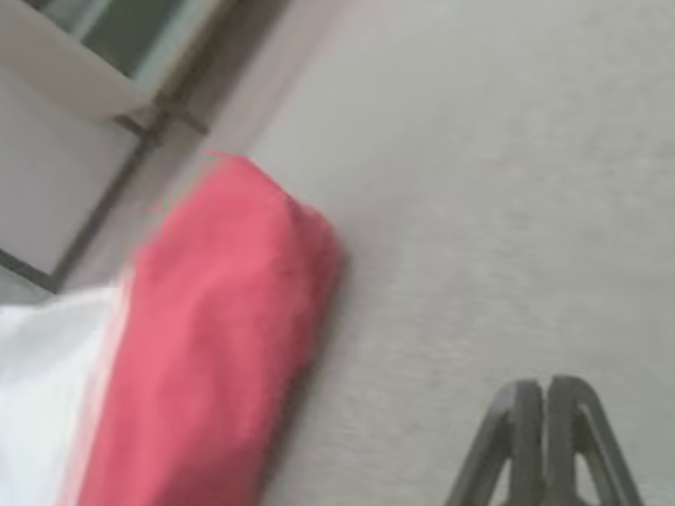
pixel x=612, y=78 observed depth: 25.9 centimetres
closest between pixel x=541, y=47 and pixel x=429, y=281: Pixel x=429, y=281
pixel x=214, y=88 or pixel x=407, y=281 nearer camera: Pixel x=407, y=281
